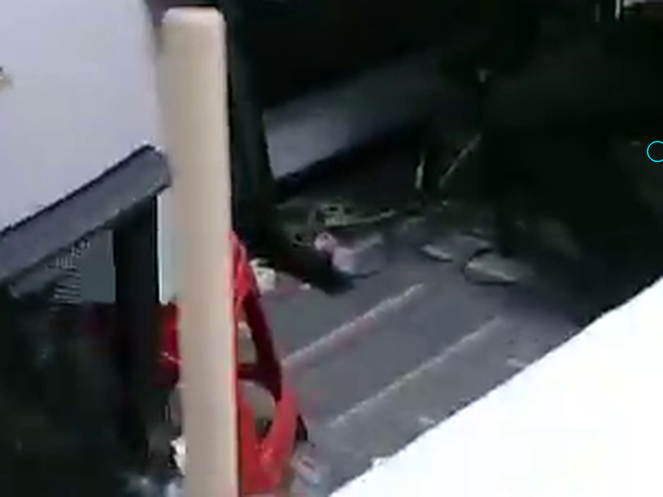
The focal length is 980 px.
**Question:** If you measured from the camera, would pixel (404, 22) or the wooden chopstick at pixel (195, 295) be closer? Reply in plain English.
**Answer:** The wooden chopstick at pixel (195, 295) is nearer.

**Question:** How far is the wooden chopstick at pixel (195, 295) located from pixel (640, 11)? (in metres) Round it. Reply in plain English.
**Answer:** Around 1.8 meters, point to point.

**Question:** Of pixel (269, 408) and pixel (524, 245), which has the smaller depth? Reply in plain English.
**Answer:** Pixel (269, 408), it seems.

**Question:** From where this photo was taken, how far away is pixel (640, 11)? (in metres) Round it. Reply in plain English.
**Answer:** Depth: 1.8 meters.

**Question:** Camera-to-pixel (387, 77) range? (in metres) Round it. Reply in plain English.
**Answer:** Maybe 2.7 meters.

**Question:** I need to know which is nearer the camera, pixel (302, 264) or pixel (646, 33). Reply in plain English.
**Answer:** Pixel (646, 33) is nearer the lens.

